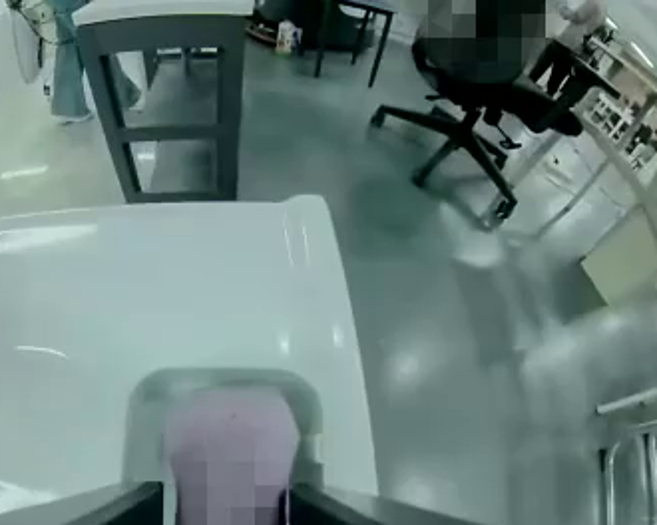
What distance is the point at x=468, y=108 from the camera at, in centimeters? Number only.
113.0
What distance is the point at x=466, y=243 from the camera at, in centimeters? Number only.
106.8
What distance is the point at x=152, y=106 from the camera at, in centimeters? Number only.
83.3
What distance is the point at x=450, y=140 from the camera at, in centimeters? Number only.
119.8
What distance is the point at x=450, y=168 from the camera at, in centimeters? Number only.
133.3
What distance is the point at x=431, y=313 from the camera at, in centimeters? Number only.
84.7
